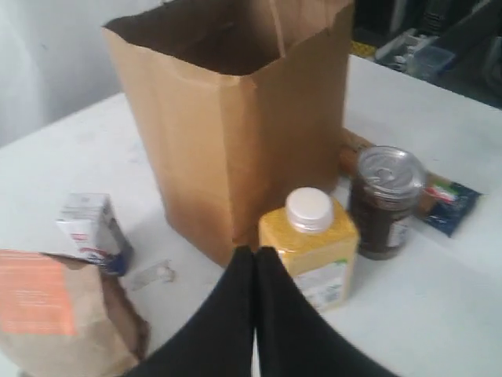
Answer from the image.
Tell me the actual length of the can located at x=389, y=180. Around 135 mm
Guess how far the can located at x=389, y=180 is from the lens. Around 412 mm
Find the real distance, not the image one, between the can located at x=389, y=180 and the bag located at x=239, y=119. Around 194 mm
